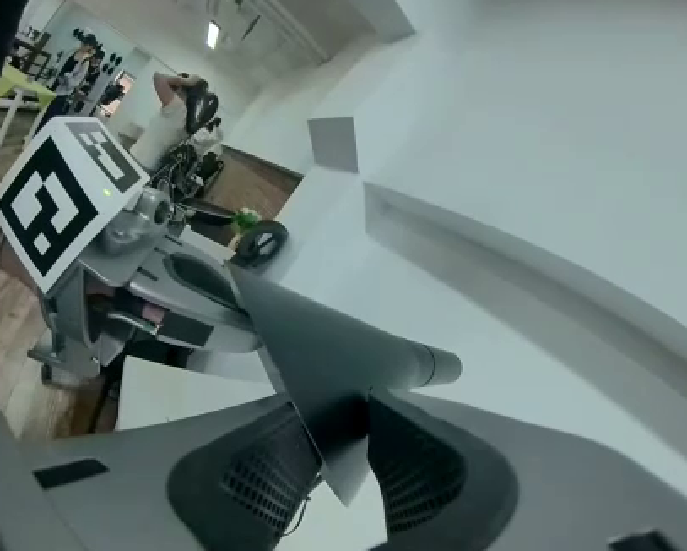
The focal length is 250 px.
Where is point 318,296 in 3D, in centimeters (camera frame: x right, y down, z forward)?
(-10.2, 8.5, 101.9)

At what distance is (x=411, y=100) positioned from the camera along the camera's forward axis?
828mm

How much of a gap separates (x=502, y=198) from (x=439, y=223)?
0.835ft

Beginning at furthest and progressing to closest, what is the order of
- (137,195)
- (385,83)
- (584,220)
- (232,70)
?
(232,70), (385,83), (584,220), (137,195)

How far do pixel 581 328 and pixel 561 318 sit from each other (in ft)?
0.171

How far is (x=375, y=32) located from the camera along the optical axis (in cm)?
189.0

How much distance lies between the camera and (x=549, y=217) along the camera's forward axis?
1.424 ft

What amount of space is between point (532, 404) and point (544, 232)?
0.377 m

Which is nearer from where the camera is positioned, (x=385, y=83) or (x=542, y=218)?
(x=542, y=218)

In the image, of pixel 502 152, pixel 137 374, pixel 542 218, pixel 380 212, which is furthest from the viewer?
pixel 380 212

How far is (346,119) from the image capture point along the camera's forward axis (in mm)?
798

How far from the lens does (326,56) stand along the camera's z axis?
2381 millimetres

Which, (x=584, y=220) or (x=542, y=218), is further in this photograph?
(x=542, y=218)

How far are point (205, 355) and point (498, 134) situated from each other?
146.2cm

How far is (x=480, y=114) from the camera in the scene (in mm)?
649

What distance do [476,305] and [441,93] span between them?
2.584 ft

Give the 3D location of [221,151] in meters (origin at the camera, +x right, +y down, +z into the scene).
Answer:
(-2.200, -2.212, 4.067)

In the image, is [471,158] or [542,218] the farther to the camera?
[471,158]

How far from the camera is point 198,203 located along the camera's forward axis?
1.460 m

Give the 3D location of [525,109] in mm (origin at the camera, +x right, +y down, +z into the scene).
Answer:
(517, -470, 546)

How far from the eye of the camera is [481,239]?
632 mm

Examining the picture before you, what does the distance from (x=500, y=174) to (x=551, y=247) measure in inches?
9.23

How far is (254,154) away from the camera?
2.357 meters
